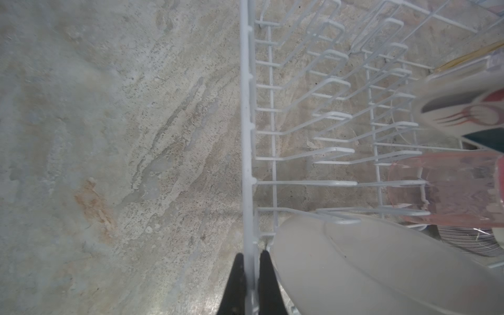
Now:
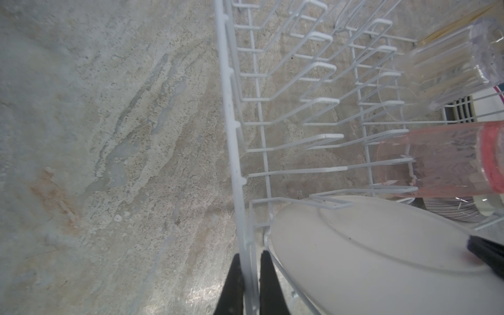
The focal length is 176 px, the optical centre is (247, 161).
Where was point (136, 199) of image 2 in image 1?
[166, 213]
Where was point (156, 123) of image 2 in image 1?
[189, 140]
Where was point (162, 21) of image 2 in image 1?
[199, 47]
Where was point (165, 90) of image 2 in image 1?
[199, 111]
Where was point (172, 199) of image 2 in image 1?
[199, 214]
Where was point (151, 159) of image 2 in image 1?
[183, 174]
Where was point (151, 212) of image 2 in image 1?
[179, 226]
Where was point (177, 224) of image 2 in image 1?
[203, 239]
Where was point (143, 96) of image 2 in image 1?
[179, 115]
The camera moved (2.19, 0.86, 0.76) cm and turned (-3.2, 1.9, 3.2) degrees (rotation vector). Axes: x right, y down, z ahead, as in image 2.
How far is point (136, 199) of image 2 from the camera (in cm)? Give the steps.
Match in image 1: (166, 213)
Lens distortion: small
With the camera's turn undone = (166, 213) rotated by (3.2, -1.9, -3.2) degrees = (163, 208)
Disparity in x = 163 - 136 = 27 px
Pixels from centre = 163 - 247 = -84 px
Depth = (focal length · move right - pixels from centre · move ahead) / disparity = (176 · 2.19 - (-84) · 0.76) / 27 = (385.44 - (-63.84)) / 27 = 449.28 / 27 = 16.6 cm
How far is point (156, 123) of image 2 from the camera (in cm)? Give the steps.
Match in image 1: (189, 140)
Lens distortion: small
With the camera's turn undone = (189, 140) rotated by (3.2, -1.9, -3.2) degrees = (181, 133)
Disparity in x = 181 - 156 = 25 px
Pixels from centre = 181 - 247 = -66 px
Depth = (focal length · move right - pixels from centre · move ahead) / disparity = (176 · 2.19 - (-66) · 0.76) / 25 = (385.44 - (-50.16)) / 25 = 435.6 / 25 = 17.4 cm
